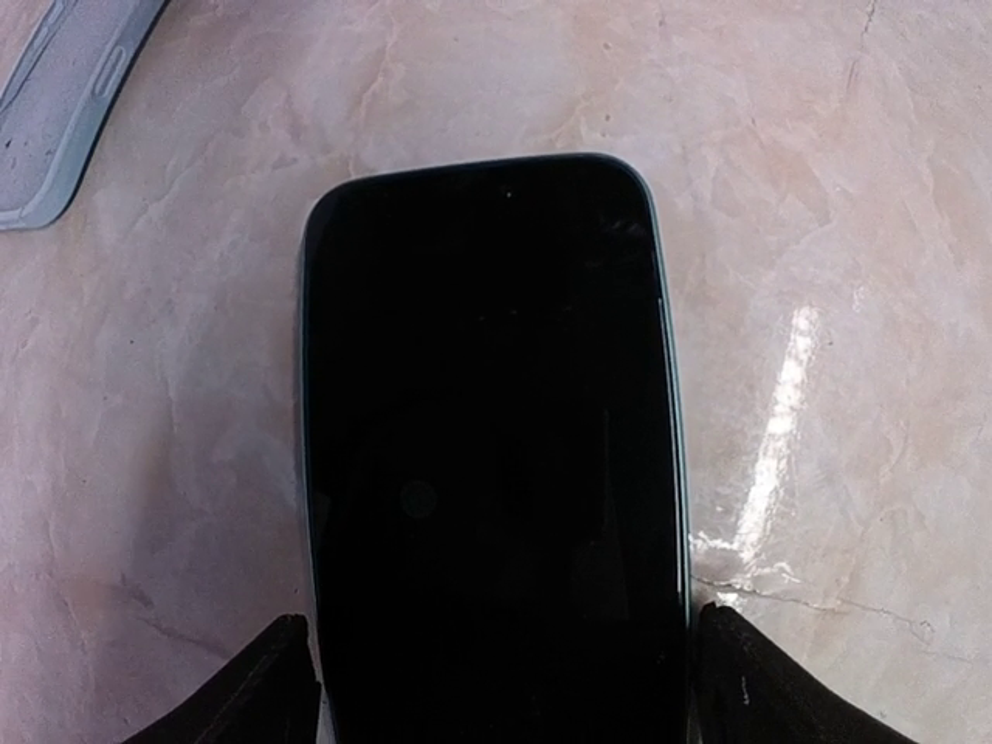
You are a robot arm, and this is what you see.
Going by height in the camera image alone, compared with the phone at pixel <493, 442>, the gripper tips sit lower.
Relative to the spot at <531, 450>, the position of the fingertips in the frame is lower.
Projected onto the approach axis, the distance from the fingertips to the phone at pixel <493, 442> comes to 2.1 centimetres.
